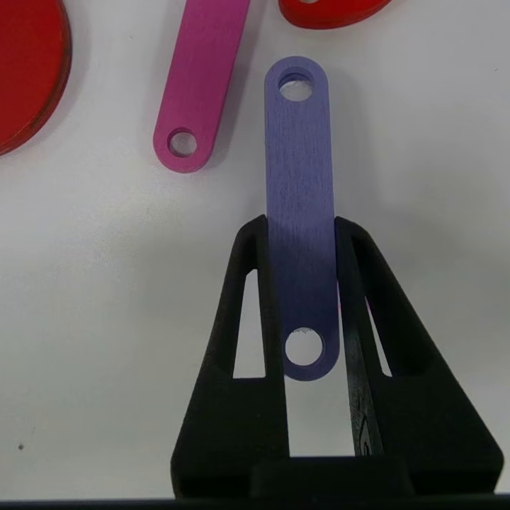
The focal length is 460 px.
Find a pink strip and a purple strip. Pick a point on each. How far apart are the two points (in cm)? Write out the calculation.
Pink strip: pixel (212, 23), depth ≈ 13.5 cm
Purple strip: pixel (297, 119), depth ≈ 11.7 cm
Difference in the image plane ≈ 4.2 cm
Depth difference = 13.5 - 11.7 = 1.8 cm
Total distance = √(difference in the image plane² + depth difference²) = √(4.2² + 1.8²) = 4.6 cm
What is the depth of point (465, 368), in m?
0.15
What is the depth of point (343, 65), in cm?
14.4
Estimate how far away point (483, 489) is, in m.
0.07
